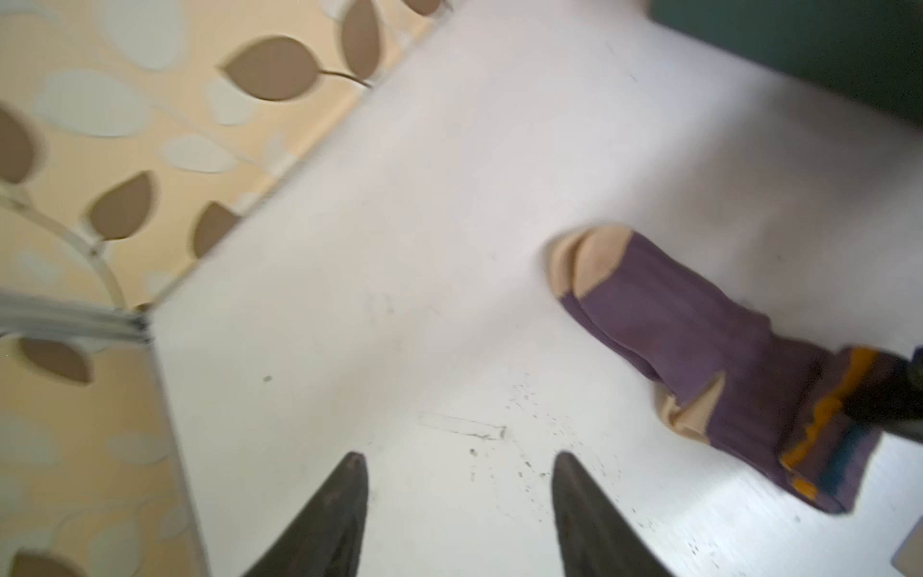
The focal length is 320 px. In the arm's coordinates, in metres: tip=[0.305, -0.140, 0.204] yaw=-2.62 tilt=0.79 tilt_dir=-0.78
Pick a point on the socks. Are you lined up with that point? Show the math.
Socks: at (700, 340)
Where the gripper would land if lowered straight down: (518, 417)
Error right in the picture ≈ 0.148 m
Error up in the picture ≈ 0.057 m
Picture right, in the arm's axes = (cos(yaw), sin(yaw)) = (cos(-2.62), sin(-2.62)) = (-0.867, -0.498)
Picture up, in the arm's axes = (-sin(yaw), cos(yaw)) = (0.498, -0.867)
Move = error right × picture right + error up × picture up = 0.148 × (-0.867, -0.498) + 0.057 × (0.498, -0.867) = (-0.100, -0.123) m
New position = tip + move = (0.305, -0.140) + (-0.100, -0.123) = (0.205, -0.263) m
Length of the move = √((-0.100)² + (-0.123)²) = 0.159 m
Lined up (within 0.02 m)? 0.159 ≥ 0.02, so no
